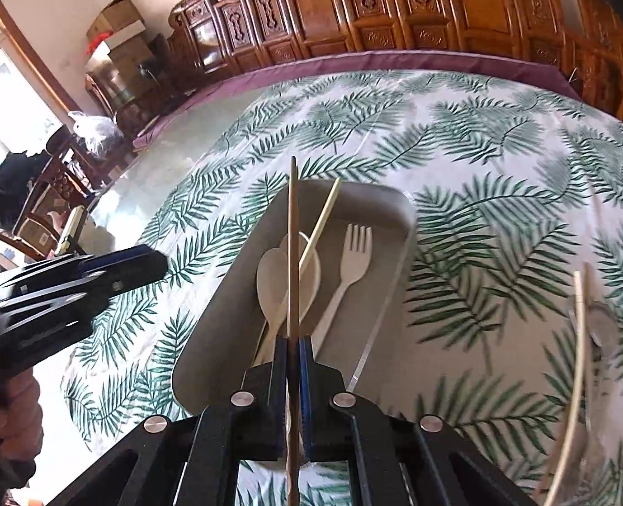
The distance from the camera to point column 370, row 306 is 8 inches.
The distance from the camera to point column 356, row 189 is 9 inches.
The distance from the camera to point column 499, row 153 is 10 inches.
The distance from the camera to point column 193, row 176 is 17 inches.
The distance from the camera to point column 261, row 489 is 6 inches.
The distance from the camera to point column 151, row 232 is 15 inches.
